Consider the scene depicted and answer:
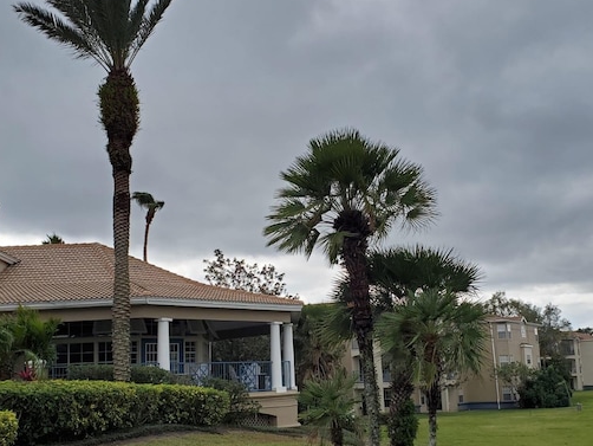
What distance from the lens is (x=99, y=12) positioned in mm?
18799

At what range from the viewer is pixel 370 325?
11551 mm

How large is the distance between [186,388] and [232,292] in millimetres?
8218

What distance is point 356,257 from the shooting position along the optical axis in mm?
11788

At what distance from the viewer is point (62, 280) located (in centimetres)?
2558

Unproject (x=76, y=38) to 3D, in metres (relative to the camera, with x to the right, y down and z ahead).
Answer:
(-5.84, -4.88, 19.55)

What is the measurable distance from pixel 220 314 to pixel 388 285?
12.7m

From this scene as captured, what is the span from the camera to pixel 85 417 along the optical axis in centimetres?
1530

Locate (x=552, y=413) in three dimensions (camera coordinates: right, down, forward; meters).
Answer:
(17.47, 12.99, 49.25)

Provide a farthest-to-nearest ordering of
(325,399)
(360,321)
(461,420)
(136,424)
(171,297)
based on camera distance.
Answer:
(461,420) > (171,297) > (136,424) > (360,321) > (325,399)

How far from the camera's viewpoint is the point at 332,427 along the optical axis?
9775 mm

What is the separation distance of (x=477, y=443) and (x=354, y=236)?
1814 cm

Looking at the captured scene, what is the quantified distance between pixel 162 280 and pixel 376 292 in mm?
14995

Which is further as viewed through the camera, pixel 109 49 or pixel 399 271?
pixel 109 49

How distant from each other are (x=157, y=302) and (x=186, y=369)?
2.86 m

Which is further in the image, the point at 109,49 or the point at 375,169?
the point at 109,49

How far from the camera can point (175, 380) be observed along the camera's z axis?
20541 millimetres

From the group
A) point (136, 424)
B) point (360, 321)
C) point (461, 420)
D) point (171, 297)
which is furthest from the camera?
point (461, 420)

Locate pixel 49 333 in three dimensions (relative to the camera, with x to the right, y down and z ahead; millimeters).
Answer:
(-6016, 2674, 17794)

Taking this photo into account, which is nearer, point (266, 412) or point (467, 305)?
point (467, 305)

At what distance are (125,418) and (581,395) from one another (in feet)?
228

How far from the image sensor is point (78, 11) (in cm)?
1909

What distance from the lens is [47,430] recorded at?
14.6 metres
